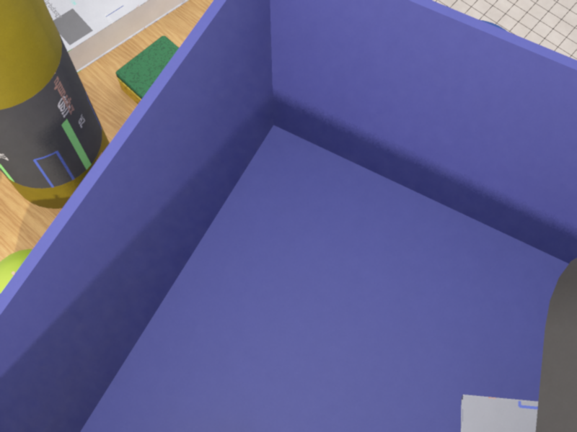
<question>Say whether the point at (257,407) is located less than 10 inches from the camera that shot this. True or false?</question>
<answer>false</answer>
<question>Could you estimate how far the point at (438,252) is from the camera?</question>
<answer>23.1 inches</answer>
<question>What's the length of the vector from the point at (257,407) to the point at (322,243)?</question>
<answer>5.6 inches</answer>
